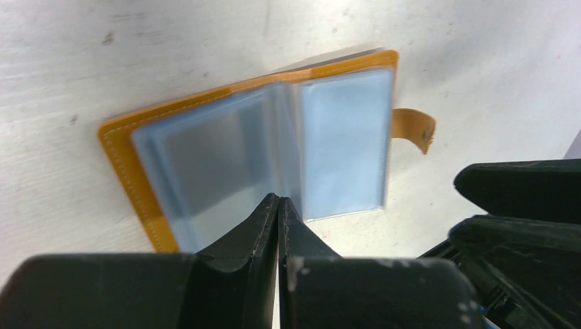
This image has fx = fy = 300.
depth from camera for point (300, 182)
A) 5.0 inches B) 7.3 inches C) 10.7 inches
B) 7.3 inches
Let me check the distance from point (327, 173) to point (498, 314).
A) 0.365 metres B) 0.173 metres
A) 0.365 metres
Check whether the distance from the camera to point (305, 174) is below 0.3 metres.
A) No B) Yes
B) Yes
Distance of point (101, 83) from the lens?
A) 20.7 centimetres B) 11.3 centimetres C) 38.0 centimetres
B) 11.3 centimetres
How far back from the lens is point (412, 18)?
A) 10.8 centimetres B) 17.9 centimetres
B) 17.9 centimetres
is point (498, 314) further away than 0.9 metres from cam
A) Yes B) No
B) No
